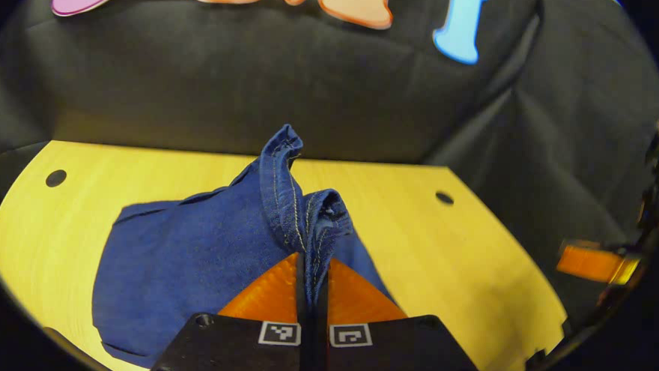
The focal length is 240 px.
Q1. Looking at this photo, what's the depth of the wooden table located at <439, 262>?
A: 163mm B: 345mm C: 77mm
A1. B

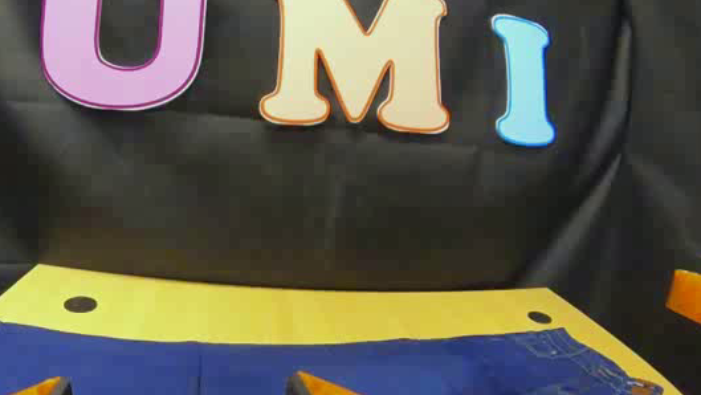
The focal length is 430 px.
Q2. Looking at this photo, what's the depth of point <214, 390>?
A: 265mm B: 432mm
A2. B

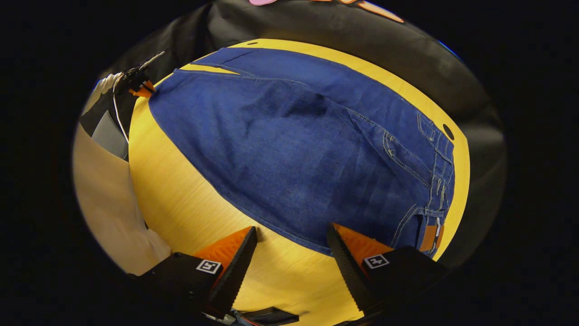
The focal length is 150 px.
Q3. Looking at this photo, what's the depth of the yellow wooden table located at <181, 213>?
A: 159mm B: 104mm
A3. A

